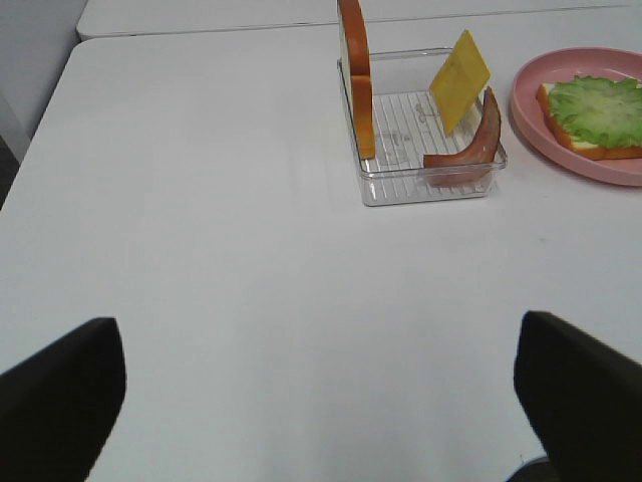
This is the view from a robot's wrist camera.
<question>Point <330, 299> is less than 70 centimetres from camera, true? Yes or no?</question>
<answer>yes</answer>
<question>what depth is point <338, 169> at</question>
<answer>51.1 centimetres or so.</answer>
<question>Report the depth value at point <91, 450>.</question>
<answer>Somewhere near 10.5 centimetres.</answer>
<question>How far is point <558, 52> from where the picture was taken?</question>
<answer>I'd estimate 58.4 centimetres.</answer>
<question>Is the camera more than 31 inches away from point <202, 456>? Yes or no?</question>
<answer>no</answer>
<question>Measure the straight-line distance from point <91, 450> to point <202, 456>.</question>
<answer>Looks like 25.6 centimetres.</answer>
